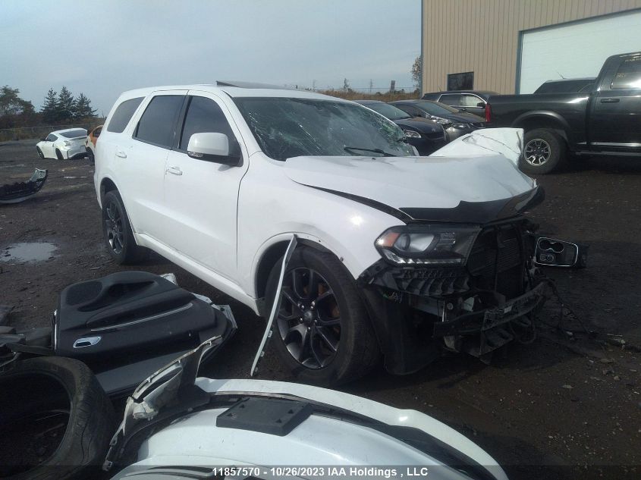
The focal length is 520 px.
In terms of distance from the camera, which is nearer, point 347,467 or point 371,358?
point 347,467

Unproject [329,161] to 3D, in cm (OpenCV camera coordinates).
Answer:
(6, -49, 323)

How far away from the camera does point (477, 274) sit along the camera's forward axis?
110 inches

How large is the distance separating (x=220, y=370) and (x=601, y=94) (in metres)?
8.73

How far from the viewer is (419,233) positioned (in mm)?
2607

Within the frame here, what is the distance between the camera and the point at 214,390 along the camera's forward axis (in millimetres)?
2008

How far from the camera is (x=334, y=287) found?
2.81m

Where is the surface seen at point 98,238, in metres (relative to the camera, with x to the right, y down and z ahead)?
(-3.13, -0.02, 7.30)

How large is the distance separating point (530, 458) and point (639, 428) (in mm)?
701

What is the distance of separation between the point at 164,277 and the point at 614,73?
28.8 ft

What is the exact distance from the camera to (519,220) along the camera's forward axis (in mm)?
3076

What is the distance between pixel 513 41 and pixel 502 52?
0.64m

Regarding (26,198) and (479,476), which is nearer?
(479,476)

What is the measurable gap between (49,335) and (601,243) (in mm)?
5666

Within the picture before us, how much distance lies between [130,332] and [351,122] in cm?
240

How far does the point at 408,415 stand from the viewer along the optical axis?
6.13 feet

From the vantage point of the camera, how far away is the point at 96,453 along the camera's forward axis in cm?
181

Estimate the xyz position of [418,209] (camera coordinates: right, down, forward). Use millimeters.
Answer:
(502, -156, 2650)

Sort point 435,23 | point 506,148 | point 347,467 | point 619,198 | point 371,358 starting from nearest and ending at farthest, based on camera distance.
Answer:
point 347,467, point 371,358, point 506,148, point 619,198, point 435,23

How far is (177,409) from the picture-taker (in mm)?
1854

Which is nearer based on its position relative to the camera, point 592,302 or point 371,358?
point 371,358

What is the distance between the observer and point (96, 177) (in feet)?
19.0

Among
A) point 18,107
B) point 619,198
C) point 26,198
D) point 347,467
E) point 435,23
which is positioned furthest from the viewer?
point 18,107
